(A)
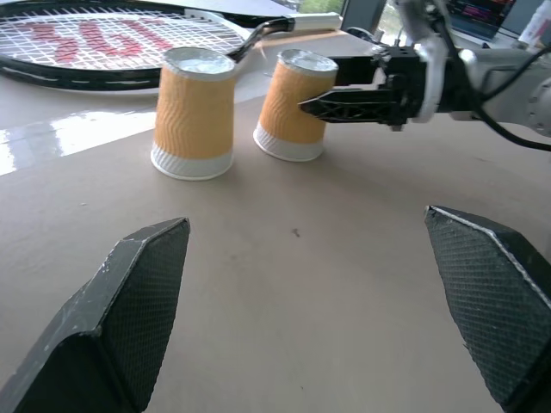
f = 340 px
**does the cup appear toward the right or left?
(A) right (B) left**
B

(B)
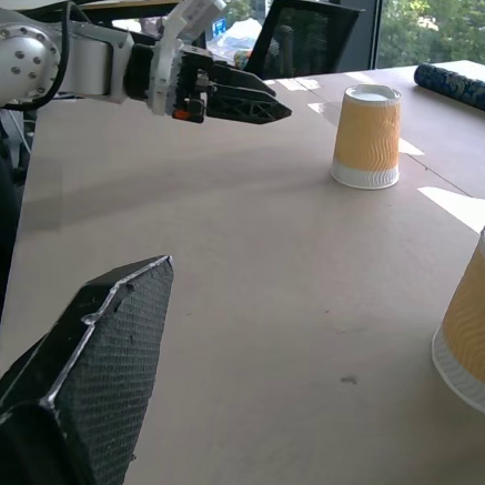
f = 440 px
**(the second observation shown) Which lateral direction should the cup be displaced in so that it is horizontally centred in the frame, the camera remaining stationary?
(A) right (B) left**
B

